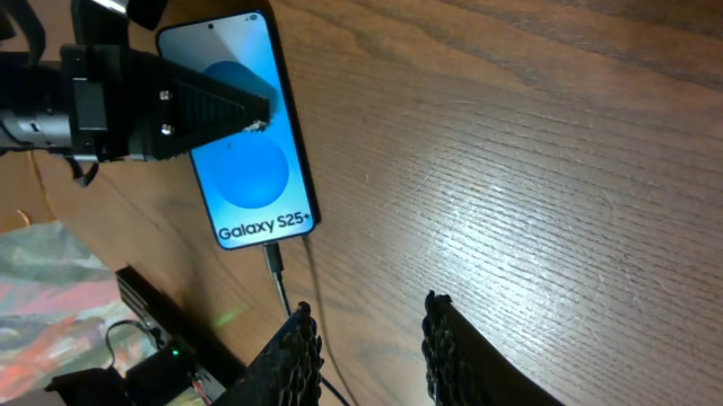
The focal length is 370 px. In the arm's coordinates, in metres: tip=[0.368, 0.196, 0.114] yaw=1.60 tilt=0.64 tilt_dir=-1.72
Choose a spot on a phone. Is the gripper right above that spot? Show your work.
Phone: at (252, 165)
Spot straight below the gripper: (501, 208)
Offset right in the picture ≈ -0.169 m
Offset up in the picture ≈ 0.004 m
Picture right, in the arm's axes = (cos(yaw), sin(yaw)) = (cos(1.60), sin(1.60)) = (-0.029, 1.000)
Picture up, in the arm's axes = (-sin(yaw), cos(yaw)) = (-1.000, -0.029)
Move = offset right * picture right + offset up * picture up = -0.169 * (-0.029, 1.000) + 0.004 * (-1.000, -0.029) = (0.001, -0.169) m
Goal = tip + move = (0.368, 0.196) + (0.001, -0.169) = (0.369, 0.027) m
Distance to move = sqrt(0.001^2 + (-0.169)^2) = 0.169 m
Lined up (within 0.02 m)? 0.169 >= 0.02, so no
